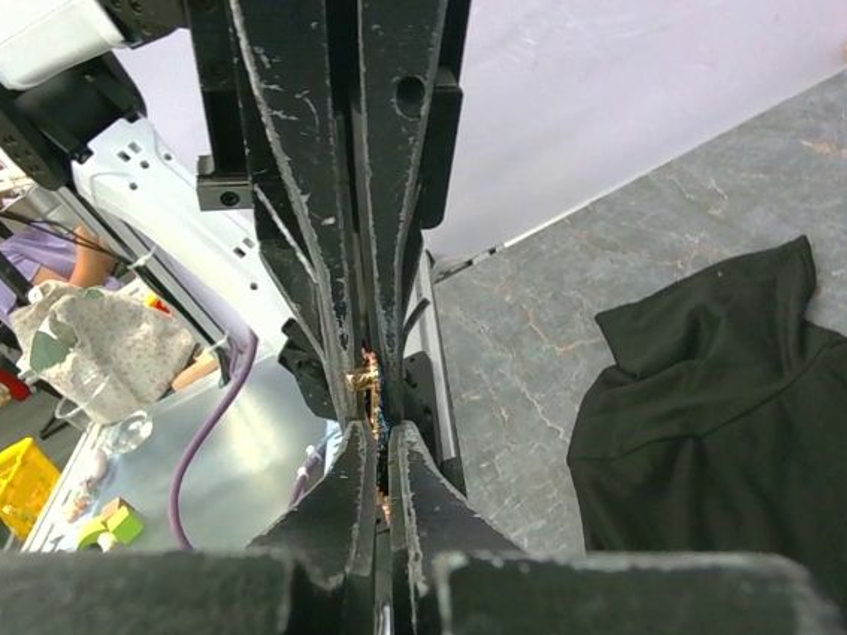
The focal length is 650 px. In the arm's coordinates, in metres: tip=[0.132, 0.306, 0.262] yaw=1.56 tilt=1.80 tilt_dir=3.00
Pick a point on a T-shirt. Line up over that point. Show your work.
T-shirt: at (838, 448)
Going straight down, the gripper lands: below the image
Offset right in the image ≈ 0.143 m
Offset up in the image ≈ 0.144 m
Image right, in the arm's axes = (cos(yaw), sin(yaw)) = (cos(1.56), sin(1.56)) = (0.011, 1.000)
Image up, in the arm's axes = (-sin(yaw), cos(yaw)) = (-1.000, 0.011)
Move = offset right × image right + offset up × image up = 0.143 × (0.011, 1.000) + 0.144 × (-1.000, 0.011) = (-0.142, 0.145) m
Target = tip + move = (0.132, 0.306) + (-0.142, 0.145) = (-0.010, 0.451) m
Length of the move = √((-0.142)² + 0.145²) = 0.203 m
Already lined up (within 0.02 m)? 0.203 ≥ 0.02, so no
